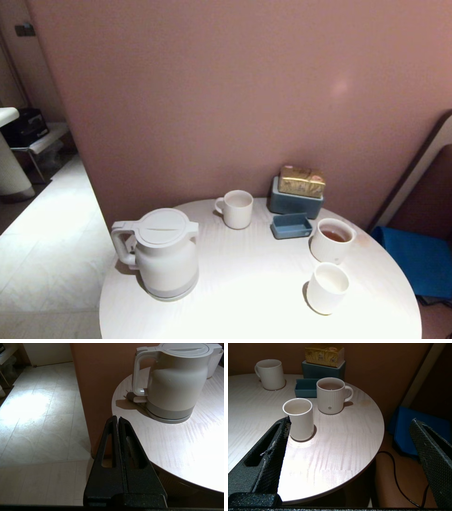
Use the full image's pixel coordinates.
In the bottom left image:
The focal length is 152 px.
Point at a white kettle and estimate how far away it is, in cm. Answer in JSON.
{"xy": [176, 382], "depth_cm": 35.8}
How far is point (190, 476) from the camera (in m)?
0.328
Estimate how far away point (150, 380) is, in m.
0.394
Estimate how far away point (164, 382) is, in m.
0.366
